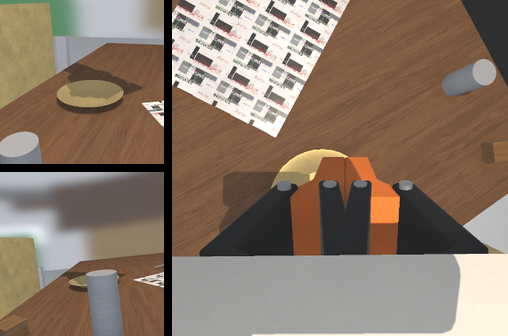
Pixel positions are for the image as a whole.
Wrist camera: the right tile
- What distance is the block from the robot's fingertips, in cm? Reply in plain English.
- About 43.6 centimeters from the block.
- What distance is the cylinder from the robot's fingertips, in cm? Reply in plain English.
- About 36.8 centimeters from the cylinder.
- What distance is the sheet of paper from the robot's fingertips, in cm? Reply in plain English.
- About 40.5 centimeters from the sheet of paper.
